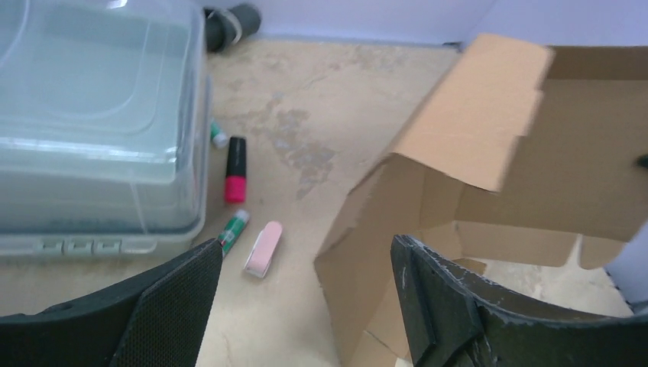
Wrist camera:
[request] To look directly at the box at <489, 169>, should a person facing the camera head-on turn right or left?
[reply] left
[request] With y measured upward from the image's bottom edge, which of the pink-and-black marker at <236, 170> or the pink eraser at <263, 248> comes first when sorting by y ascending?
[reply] the pink eraser
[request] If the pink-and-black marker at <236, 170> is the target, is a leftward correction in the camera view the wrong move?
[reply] no
